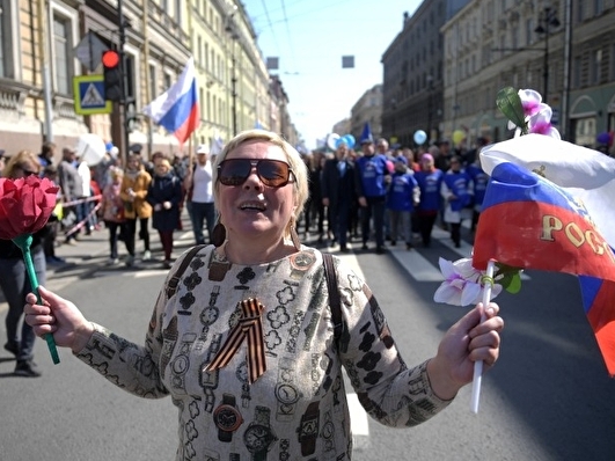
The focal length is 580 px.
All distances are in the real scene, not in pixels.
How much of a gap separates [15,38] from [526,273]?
1389 cm

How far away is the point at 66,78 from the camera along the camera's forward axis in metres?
18.6

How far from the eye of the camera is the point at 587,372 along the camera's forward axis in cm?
451

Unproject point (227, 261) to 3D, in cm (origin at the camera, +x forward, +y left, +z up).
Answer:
(189, 26, -10)

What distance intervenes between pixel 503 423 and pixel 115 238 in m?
7.71

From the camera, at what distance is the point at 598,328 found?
4.90 feet

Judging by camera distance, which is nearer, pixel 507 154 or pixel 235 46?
pixel 507 154

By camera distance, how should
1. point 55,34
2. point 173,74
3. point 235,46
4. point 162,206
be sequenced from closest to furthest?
point 162,206 < point 55,34 < point 173,74 < point 235,46

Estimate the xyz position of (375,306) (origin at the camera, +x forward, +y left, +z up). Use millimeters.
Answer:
(1844, -219, -243)

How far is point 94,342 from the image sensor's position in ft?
6.42

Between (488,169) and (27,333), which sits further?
(27,333)

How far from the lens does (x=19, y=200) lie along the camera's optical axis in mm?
1930

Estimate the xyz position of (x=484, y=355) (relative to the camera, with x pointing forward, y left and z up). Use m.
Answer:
(1.40, -0.43, -0.30)

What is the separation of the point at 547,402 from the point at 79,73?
61.9 feet

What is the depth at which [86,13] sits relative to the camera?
1978 centimetres

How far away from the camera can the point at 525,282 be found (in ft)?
26.3

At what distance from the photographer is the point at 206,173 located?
9.75m

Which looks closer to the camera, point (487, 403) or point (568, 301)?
point (487, 403)

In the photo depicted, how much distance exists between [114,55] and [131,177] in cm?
429

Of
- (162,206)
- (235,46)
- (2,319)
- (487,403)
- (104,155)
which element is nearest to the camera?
(487,403)

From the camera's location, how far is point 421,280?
26.7 ft

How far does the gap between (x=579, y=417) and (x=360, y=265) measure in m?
5.89

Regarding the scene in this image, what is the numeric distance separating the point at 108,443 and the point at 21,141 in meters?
13.4
